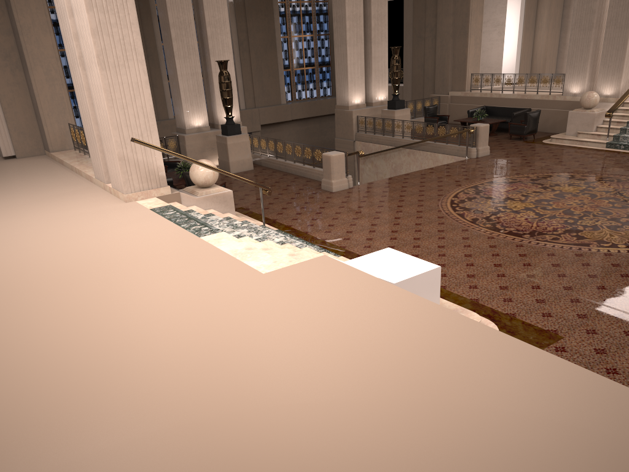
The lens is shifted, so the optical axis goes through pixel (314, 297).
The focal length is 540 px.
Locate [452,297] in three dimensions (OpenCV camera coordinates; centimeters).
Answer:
(176, -1, 689)

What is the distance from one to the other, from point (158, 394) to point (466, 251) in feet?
19.4

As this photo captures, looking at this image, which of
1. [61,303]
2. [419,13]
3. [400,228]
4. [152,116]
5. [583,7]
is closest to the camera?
[61,303]

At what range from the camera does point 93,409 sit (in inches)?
138

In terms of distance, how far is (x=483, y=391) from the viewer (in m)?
3.43

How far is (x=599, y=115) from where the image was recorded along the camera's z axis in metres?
15.1

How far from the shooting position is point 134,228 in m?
7.15

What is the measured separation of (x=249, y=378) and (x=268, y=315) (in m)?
0.95

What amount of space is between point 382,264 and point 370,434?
9.88ft

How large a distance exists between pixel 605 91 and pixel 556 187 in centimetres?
662

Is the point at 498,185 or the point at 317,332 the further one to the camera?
the point at 498,185

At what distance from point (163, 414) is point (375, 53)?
17242 millimetres

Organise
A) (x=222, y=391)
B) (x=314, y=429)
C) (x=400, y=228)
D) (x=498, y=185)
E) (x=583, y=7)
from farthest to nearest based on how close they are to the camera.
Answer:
(x=583, y=7) > (x=498, y=185) > (x=400, y=228) > (x=222, y=391) > (x=314, y=429)

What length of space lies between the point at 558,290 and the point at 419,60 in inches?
673

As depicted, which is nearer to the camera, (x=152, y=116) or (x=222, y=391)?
(x=222, y=391)

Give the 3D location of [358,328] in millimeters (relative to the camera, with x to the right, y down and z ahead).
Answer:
(347, 239, 4272)

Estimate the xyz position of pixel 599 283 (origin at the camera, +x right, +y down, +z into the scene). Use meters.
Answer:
(3.68, -0.19, 6.98)

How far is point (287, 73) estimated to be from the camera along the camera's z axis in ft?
79.9

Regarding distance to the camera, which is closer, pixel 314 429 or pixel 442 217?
pixel 314 429

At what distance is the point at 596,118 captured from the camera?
1505 cm

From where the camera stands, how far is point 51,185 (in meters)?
9.92

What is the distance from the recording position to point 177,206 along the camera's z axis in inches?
338

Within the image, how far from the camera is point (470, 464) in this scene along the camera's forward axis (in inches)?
112
